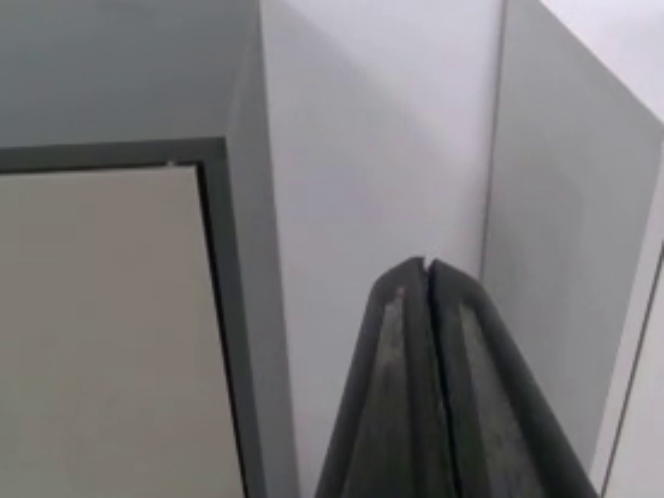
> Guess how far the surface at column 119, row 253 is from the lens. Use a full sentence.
In this image, the depth of the surface at column 119, row 253 is roughly 31.7 cm.
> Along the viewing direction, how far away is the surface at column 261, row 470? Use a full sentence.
Seen from the camera, the surface at column 261, row 470 lies at a depth of 38.7 cm.
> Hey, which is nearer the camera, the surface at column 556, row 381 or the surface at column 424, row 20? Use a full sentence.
Comparing the surface at column 556, row 381 and the surface at column 424, row 20, the smaller distance from the camera belongs to the surface at column 556, row 381.
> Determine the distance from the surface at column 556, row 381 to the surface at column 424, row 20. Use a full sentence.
The actual distance between the surface at column 556, row 381 and the surface at column 424, row 20 is close to 25.7 cm.
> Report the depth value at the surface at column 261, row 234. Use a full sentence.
Along the camera's viewing axis, the surface at column 261, row 234 is 44.3 cm out.
